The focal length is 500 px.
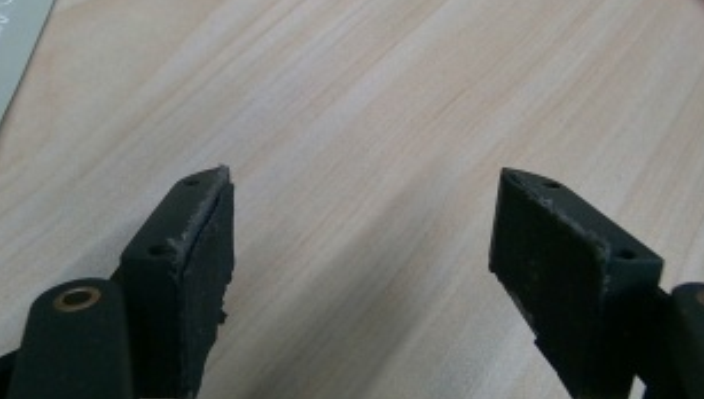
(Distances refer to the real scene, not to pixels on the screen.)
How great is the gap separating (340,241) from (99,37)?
9.0 cm

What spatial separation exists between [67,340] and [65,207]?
0.253 ft

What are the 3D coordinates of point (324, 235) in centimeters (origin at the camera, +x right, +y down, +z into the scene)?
(-0.7, 0.9, 13.0)

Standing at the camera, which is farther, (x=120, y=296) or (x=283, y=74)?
(x=283, y=74)

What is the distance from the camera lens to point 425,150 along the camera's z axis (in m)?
0.146

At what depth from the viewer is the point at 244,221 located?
0.127 meters

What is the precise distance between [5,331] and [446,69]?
0.452ft

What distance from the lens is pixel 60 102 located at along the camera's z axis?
5.01 inches

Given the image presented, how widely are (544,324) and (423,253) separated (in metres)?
0.053

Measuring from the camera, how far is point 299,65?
0.148 m

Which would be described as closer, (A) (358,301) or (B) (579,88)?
(A) (358,301)

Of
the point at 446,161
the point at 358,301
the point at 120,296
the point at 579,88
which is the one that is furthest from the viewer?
the point at 579,88

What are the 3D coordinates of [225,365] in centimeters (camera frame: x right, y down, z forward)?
(-2.9, 3.8, 11.4)

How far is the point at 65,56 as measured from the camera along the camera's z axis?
13.2 centimetres

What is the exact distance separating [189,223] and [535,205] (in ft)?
0.179

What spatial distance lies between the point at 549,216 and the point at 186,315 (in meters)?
0.056

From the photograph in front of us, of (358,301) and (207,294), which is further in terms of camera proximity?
(358,301)

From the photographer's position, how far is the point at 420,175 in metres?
0.142

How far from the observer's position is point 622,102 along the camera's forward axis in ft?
0.553

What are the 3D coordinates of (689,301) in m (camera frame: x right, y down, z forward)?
(0.042, 0.013, 0.066)

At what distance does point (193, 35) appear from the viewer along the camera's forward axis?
144 mm

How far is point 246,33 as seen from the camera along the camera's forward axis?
0.148 meters

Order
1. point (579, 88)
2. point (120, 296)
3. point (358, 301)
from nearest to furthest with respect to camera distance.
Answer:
point (120, 296) < point (358, 301) < point (579, 88)
